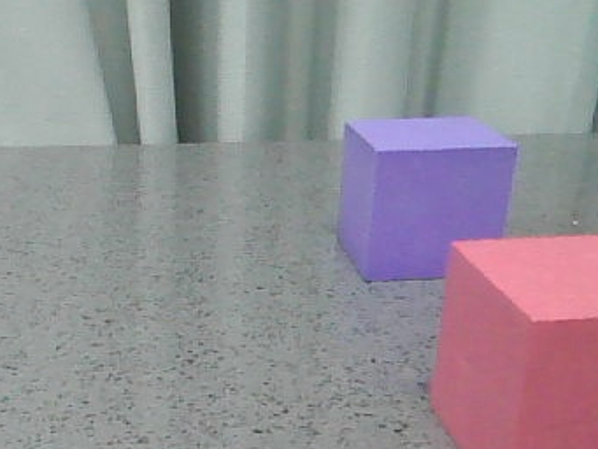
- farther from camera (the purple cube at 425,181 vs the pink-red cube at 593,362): The purple cube
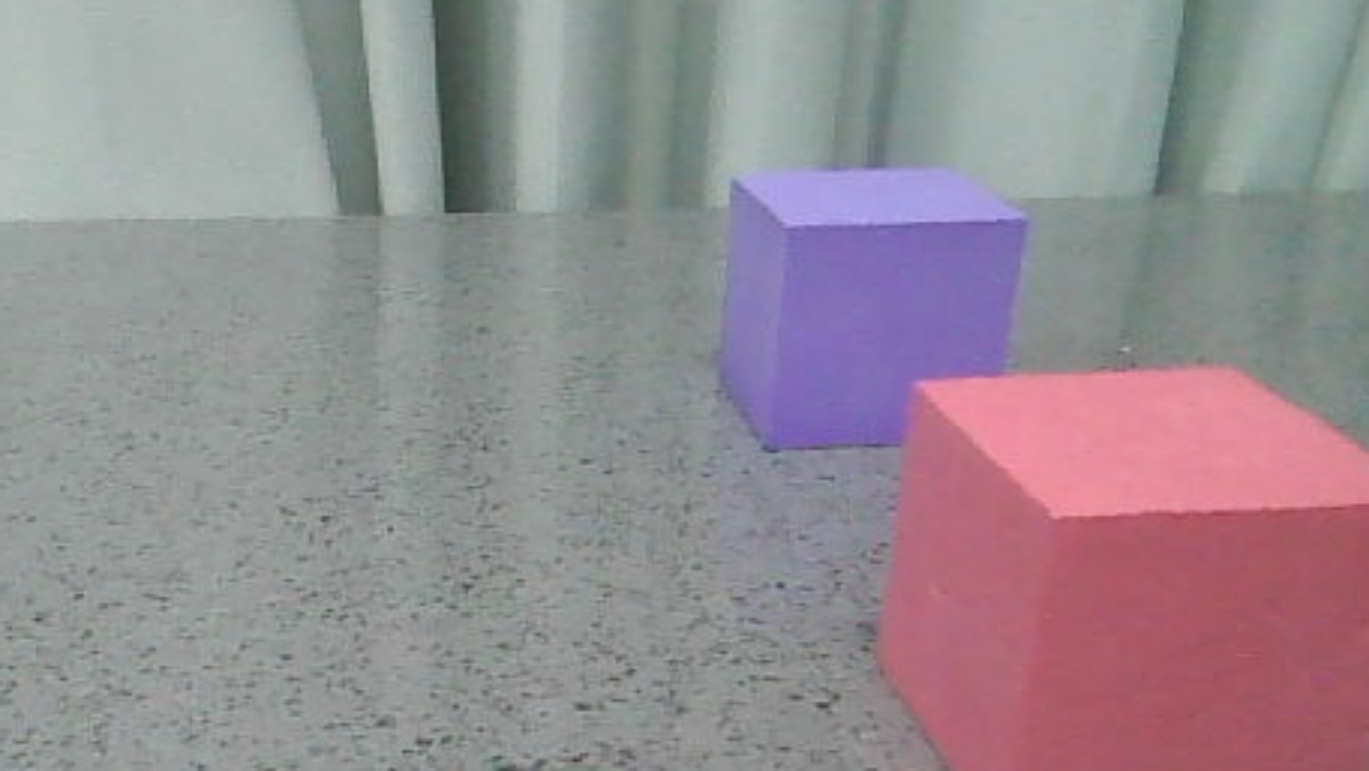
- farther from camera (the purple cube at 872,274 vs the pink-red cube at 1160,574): The purple cube
